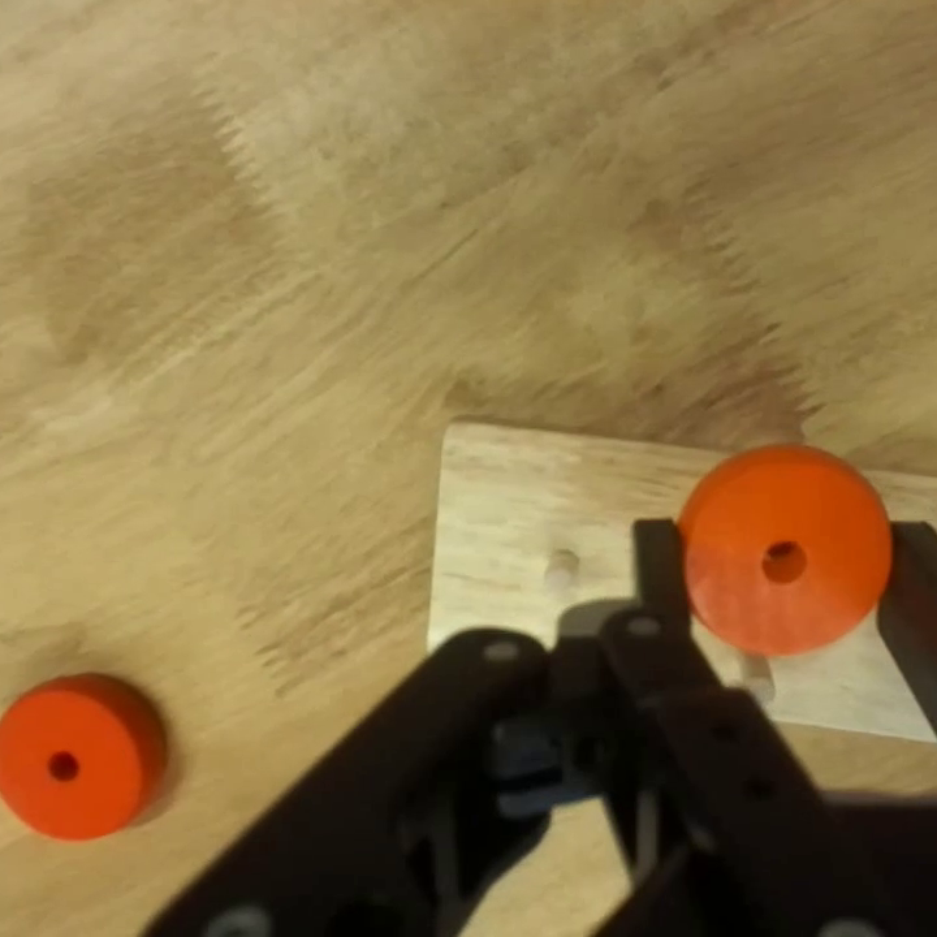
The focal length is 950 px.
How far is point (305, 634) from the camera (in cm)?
21.3
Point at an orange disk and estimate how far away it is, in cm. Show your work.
Location: (786, 531)
Endpoints: (775, 446), (799, 653)
Size in the image = √((799 - 775)² + (653 - 446)²) = 208 px
Real size ≈ 3.6 cm
Distance = focal length × real size / size in the image = 950 × 3.6 / 208 = 16.4 cm
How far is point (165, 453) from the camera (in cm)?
21.0
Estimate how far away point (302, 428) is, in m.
0.207
